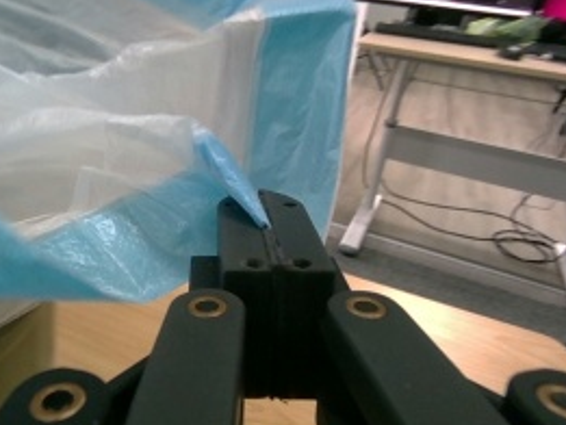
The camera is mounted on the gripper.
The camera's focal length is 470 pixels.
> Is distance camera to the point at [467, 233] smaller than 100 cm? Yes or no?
no
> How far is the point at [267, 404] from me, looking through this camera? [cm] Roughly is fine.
37 cm
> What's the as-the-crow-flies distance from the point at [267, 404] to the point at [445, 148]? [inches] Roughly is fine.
64 in
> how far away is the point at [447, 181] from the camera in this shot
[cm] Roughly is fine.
247 cm
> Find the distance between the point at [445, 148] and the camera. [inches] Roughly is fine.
72 in
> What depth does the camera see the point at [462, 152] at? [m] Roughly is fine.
1.83 m
